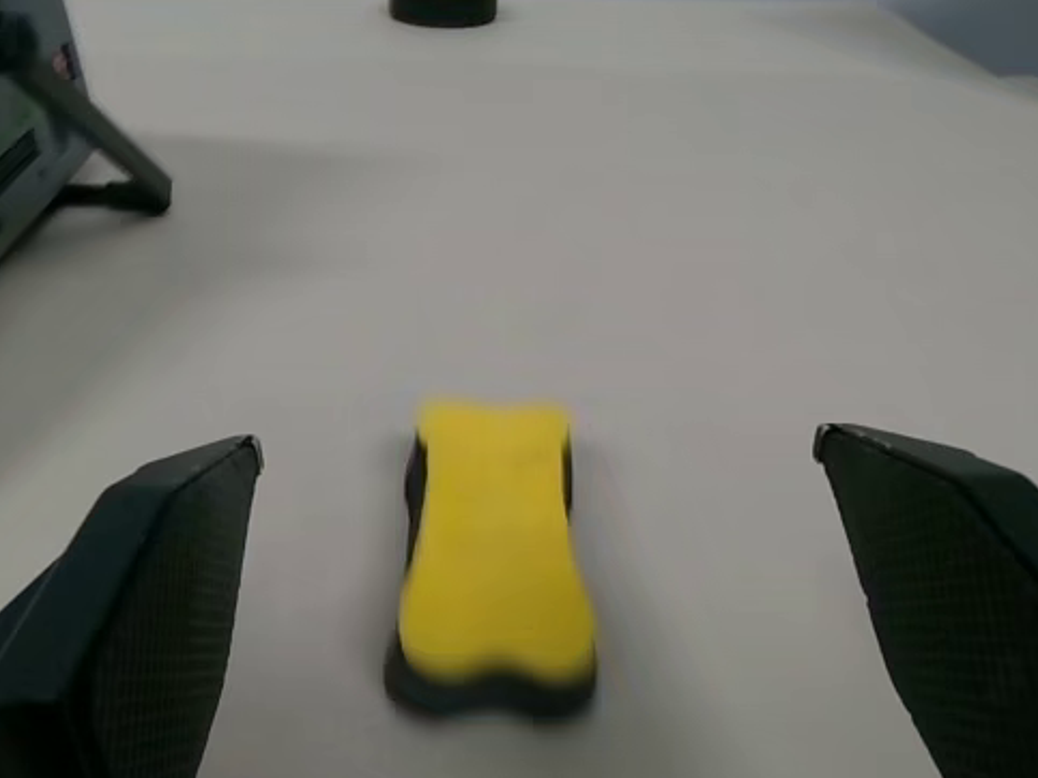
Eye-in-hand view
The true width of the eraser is 3 centimetres.
